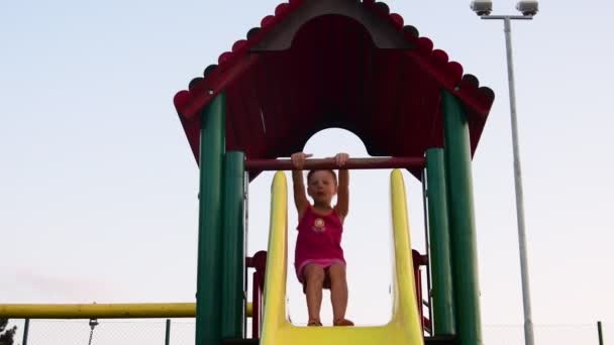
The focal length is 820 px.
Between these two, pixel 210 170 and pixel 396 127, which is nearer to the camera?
pixel 210 170

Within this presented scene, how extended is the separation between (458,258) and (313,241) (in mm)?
1077

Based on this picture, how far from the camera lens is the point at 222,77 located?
5820 millimetres

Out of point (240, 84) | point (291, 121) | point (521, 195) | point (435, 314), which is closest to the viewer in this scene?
point (435, 314)

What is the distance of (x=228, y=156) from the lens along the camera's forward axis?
219 inches

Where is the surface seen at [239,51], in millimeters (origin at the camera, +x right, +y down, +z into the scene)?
(-485, -872, 5914)

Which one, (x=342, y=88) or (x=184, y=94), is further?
(x=342, y=88)

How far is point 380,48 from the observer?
606cm

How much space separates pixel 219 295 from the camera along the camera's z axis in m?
5.26

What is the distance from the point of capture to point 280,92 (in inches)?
273

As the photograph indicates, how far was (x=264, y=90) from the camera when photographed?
673cm

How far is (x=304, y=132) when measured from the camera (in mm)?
7625

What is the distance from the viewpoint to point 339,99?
7.38 m

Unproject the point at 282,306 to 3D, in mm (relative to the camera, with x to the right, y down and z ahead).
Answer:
(-149, 808, 4941)

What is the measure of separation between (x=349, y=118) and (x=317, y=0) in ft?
5.76

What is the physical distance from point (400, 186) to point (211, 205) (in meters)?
1.27

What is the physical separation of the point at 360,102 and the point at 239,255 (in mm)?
2453

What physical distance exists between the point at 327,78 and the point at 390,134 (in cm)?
77

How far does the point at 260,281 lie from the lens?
6.46 m

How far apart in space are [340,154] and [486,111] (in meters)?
1.08

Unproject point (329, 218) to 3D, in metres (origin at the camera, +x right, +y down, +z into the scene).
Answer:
(0.17, 0.34, 5.97)

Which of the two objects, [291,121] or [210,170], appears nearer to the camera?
[210,170]

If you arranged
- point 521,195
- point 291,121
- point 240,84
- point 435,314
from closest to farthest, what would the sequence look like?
point 435,314 → point 240,84 → point 291,121 → point 521,195
